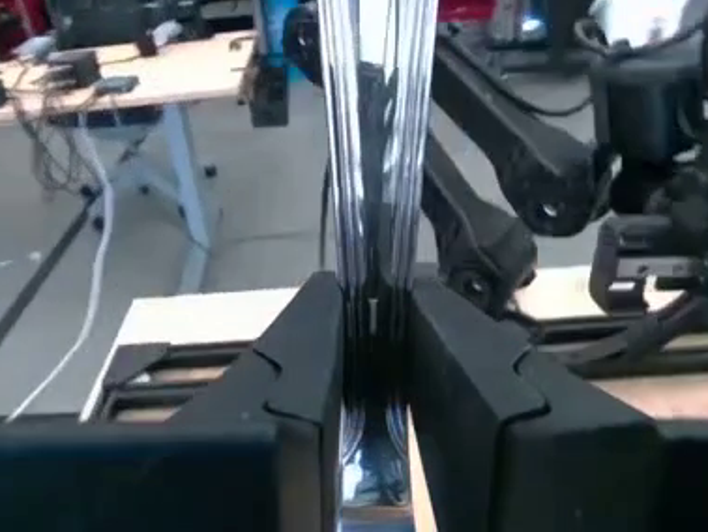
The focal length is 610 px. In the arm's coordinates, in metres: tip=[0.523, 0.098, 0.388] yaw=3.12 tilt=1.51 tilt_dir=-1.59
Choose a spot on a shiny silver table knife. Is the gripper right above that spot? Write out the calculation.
Shiny silver table knife: at (373, 81)
Where the gripper would land: (373, 306)
Error right in the picture ≈ 0.003 m
Error up in the picture ≈ -0.003 m
Picture right, in the arm's axes = (cos(yaw), sin(yaw)) = (cos(3.12), sin(3.12)) = (-1.000, 0.022)
Picture up, in the arm's axes = (-sin(yaw), cos(yaw)) = (-0.022, -1.000)
Move = error right * picture right + error up * picture up = 0.003 * (-1.000, 0.022) + (-0.003) * (-0.022, -1.000) = (-0.003, 0.003) m
New position = tip + move = (0.523, 0.098) + (-0.003, 0.003) = (0.520, 0.101) m
Distance to move = sqrt((-0.003)^2 + 0.003^2) = 0.004 m
Lined up (within 0.02 m)? 0.004 < 0.02, so yes
